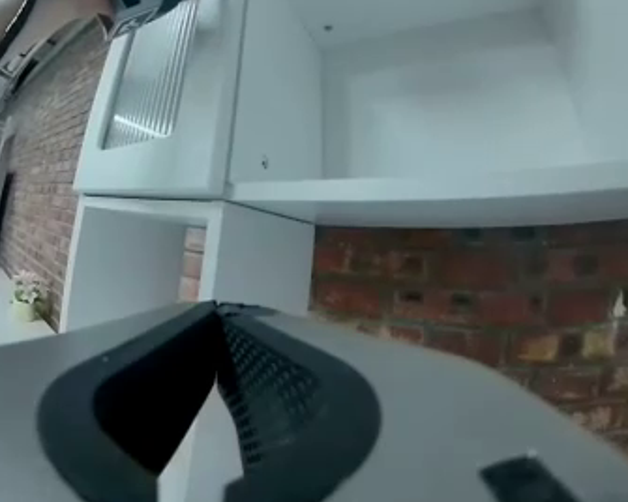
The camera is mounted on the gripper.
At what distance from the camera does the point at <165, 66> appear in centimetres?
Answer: 26.2cm.
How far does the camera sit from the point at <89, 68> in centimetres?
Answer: 93.7cm.
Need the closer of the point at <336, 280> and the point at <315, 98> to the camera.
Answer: The point at <315, 98>.
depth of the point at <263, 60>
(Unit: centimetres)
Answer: 26.1cm.
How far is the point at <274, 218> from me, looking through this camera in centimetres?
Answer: 31.7cm.
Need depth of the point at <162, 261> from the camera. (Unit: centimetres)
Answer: 49.0cm.
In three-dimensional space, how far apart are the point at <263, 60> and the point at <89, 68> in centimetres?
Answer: 146.9cm.
